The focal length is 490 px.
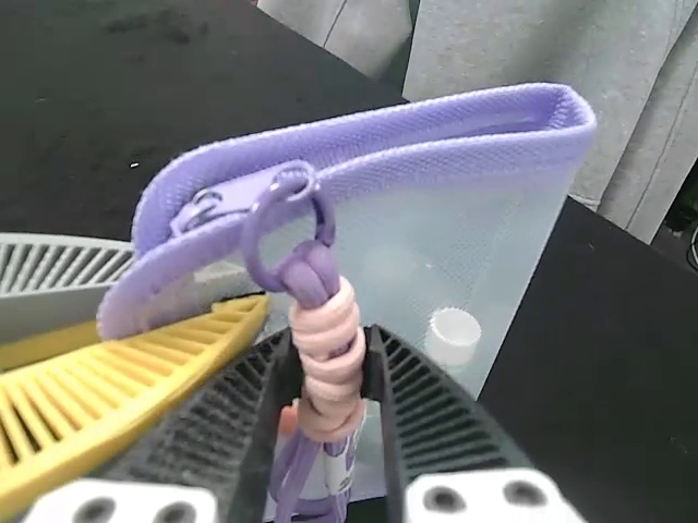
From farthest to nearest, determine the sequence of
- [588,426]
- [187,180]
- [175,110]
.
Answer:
[175,110] > [588,426] > [187,180]

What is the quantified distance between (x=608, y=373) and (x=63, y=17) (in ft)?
1.77

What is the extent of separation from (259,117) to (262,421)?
0.35 metres

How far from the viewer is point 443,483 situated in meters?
0.08

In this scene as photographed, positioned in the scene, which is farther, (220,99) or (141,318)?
(220,99)

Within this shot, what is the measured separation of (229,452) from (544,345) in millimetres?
276

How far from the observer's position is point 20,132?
370 mm

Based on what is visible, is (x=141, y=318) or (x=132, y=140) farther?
(x=132, y=140)

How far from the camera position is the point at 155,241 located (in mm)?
111

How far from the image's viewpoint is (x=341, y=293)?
0.390ft

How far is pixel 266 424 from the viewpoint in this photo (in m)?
0.10

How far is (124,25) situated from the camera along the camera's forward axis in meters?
0.46

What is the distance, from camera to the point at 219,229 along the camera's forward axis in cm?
10.4

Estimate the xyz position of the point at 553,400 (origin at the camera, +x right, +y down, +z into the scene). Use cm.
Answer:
(12.6, 8.5, 29.6)

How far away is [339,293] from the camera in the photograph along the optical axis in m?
0.12

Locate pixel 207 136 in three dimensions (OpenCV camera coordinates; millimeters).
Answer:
(-107, -96, 393)

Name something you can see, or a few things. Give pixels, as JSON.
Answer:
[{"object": "white cap", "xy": [453, 331]}]

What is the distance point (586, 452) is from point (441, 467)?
244 mm
